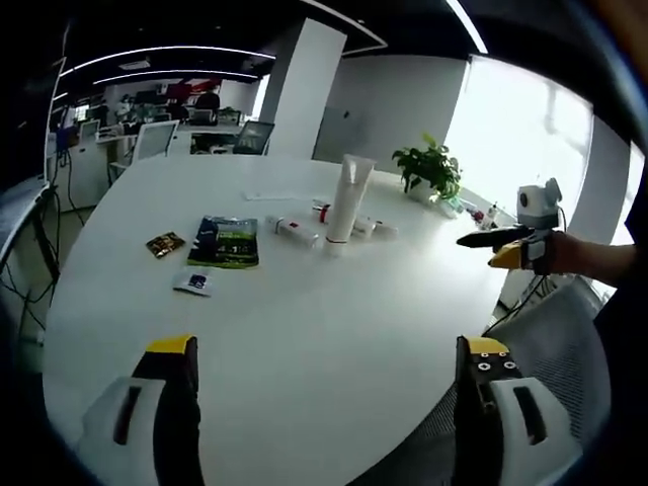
Looking at the tall white tube near (346, 197) and the potted plant near (428, 169), what sits nearer the lens is the tall white tube.
Seen from the camera, of the green booklet near (224, 242) and the spot at (345, 75) the further one is the spot at (345, 75).
Along the camera's viewing axis, the small white packet near (193, 284) is 25.0 cm out.
